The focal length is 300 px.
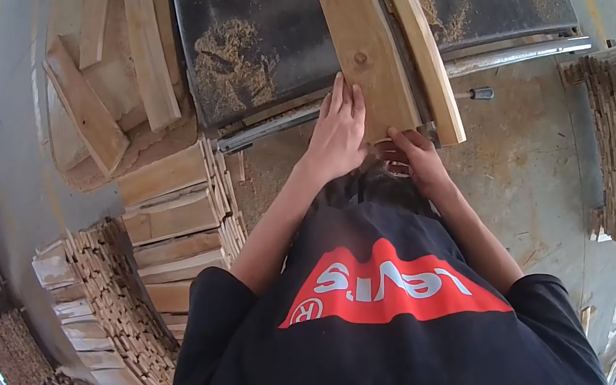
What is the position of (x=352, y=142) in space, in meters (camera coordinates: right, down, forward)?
(0.068, -0.076, 0.447)

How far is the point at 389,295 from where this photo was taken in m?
0.244

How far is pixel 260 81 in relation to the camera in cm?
53.2

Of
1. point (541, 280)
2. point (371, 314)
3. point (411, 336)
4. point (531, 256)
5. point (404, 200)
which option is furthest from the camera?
point (531, 256)

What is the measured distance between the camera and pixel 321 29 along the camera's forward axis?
1.607 feet

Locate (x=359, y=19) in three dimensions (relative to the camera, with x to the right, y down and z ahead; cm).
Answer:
(8.2, -30.6, 45.7)

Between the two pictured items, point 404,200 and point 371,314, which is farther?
point 404,200

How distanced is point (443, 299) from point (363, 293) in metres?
0.073

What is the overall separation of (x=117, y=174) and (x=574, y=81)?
194.9 cm

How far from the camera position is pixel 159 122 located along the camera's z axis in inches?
22.25

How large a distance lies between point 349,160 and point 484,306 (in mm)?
296

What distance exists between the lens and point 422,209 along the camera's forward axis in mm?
474

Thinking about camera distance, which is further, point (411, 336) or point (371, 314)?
point (371, 314)

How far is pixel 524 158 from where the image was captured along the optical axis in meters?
1.215

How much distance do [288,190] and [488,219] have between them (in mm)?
1305

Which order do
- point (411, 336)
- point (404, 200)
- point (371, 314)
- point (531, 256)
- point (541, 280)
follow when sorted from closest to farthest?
point (411, 336) < point (371, 314) < point (541, 280) < point (404, 200) < point (531, 256)

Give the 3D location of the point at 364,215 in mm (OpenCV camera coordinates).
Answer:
(72, 29, 375)

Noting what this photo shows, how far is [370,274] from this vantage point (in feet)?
0.941

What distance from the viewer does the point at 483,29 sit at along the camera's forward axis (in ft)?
1.451

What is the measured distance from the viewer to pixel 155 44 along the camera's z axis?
0.542 m

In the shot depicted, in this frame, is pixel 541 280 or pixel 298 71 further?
pixel 298 71

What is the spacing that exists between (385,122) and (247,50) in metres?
0.296

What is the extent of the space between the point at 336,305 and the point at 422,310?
71mm
